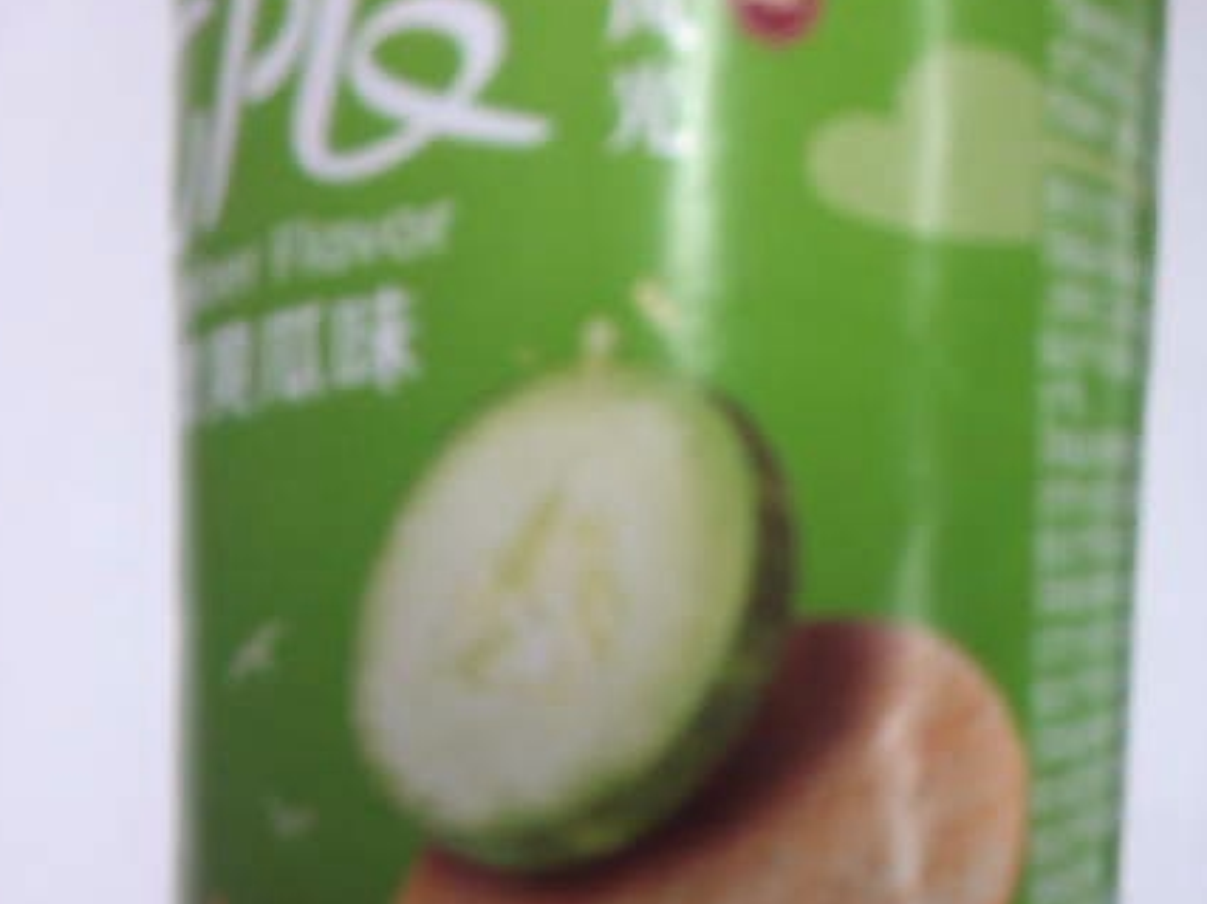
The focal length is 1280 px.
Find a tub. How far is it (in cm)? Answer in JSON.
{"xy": [657, 473], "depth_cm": 6.0}
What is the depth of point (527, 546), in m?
0.060
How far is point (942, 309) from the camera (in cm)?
6.4
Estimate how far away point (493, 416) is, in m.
0.060
